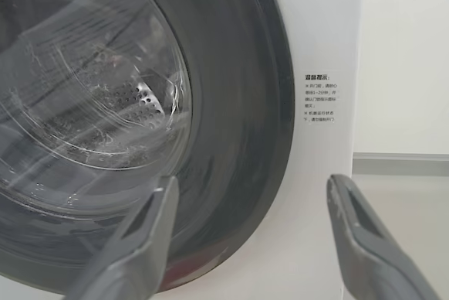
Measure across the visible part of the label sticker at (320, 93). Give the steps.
True size ~ 4.9 cm
Endpoints: (317, 123), (323, 73)
Size in the image = sqrt((323 - 317)**2 + (123 - 73)**2) = 50 px
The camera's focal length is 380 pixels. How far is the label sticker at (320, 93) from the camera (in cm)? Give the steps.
Depth = focal length * true size / size in the image = 380 * 4.9 / 50 = 37.2 cm
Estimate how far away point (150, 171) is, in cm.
43.2
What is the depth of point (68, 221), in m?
0.452
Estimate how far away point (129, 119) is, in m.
0.447
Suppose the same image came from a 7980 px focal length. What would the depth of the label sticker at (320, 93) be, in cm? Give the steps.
Depth = focal length * true size / size in the image = 7980 * 4.9 / 50 = 782.0 cm
